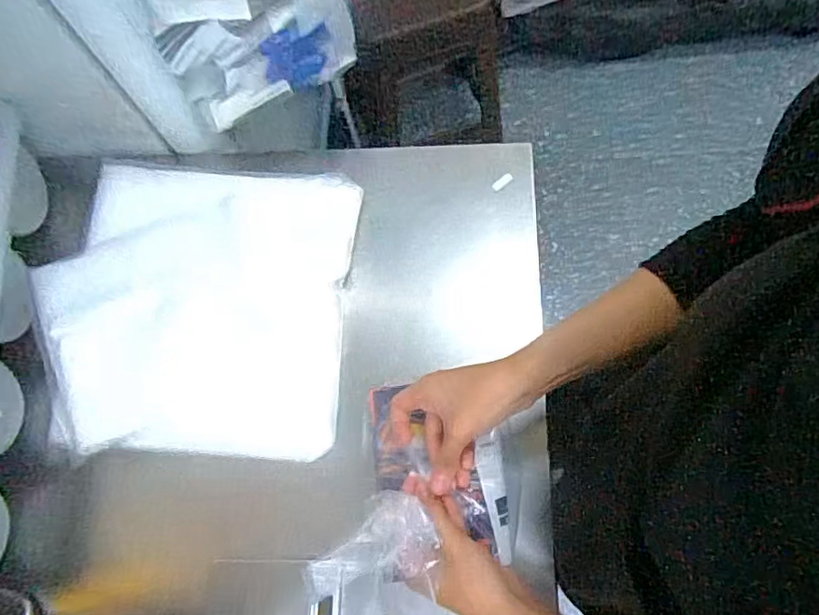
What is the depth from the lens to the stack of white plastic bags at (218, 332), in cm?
57.9
